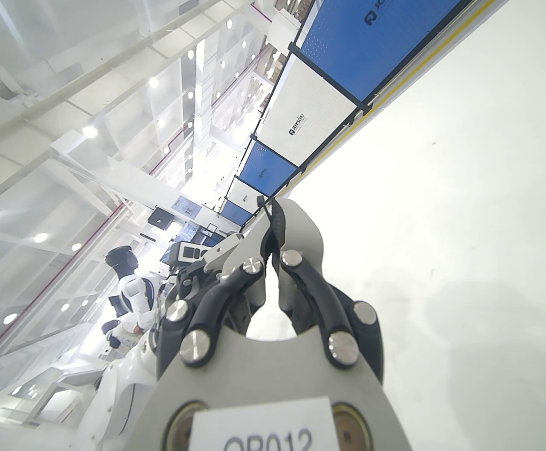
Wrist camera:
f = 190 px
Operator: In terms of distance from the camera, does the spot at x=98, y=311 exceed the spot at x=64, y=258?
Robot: Yes.
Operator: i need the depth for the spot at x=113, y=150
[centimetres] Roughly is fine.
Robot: 352
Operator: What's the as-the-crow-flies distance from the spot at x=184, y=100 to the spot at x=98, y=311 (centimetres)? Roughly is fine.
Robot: 544
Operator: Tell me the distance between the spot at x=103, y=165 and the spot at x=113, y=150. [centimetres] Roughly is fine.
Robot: 61
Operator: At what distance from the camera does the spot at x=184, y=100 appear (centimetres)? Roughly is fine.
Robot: 447
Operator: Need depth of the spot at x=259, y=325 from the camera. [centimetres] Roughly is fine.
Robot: 41
